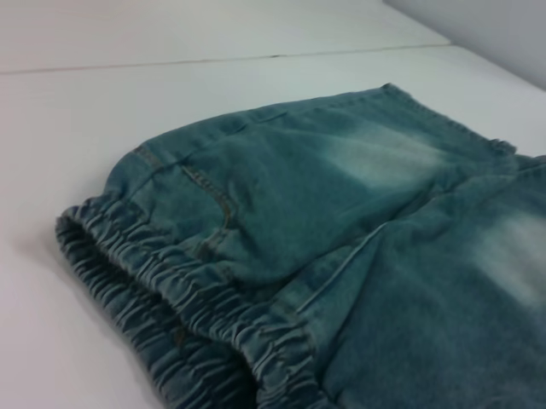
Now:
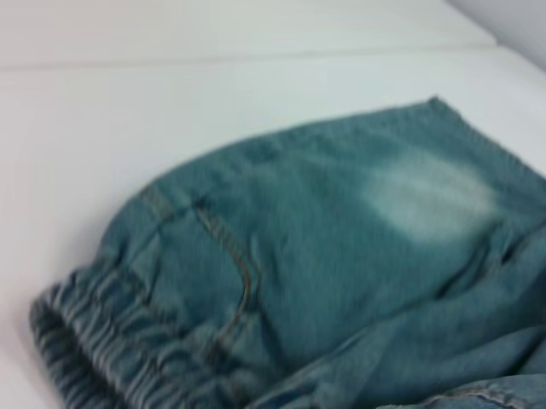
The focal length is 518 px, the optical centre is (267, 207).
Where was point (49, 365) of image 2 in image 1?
[73, 264]
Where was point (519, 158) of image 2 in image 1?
[466, 127]
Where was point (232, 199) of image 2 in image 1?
[211, 158]
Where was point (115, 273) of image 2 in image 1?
[120, 202]
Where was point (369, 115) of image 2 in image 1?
[328, 99]
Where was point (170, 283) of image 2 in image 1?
[164, 212]
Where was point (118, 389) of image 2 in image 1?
[130, 272]
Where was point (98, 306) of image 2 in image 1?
[109, 221]
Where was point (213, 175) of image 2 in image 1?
[194, 141]
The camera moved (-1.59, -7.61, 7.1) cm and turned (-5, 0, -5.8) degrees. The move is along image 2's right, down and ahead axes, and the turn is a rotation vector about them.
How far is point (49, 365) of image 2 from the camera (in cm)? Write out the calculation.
In image 1: (73, 264)
Lens distortion: small
Corrected for the turn = (73, 264) rotated by (5, 0, 5.8) degrees = (71, 199)
Disparity in y = 199 - 365 = -166 px
Pixels from centre = 199 - 207 = -8 px
Depth = (focal length * move down - pixels from centre * move ahead) / disparity = (518 * (-7.61) - (-8) * 7.1) / (-166) = (-3941.98 - (-56.8)) / (-166) = -3885.18 / (-166) = 23.4 cm
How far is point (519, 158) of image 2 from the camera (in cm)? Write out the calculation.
In image 1: (466, 127)
Lens distortion: small
Corrected for the turn = (466, 127) rotated by (5, 0, 5.8) degrees = (479, 101)
Disparity in y = 101 - 158 = -57 px
Pixels from centre = 101 - 207 = -106 px
Depth = (focal length * move down - pixels from centre * move ahead) / disparity = (518 * (-7.61) - (-106) * 7.1) / (-57) = (-3941.98 - (-752.6)) / (-57) = -3189.38 / (-57) = 56.0 cm
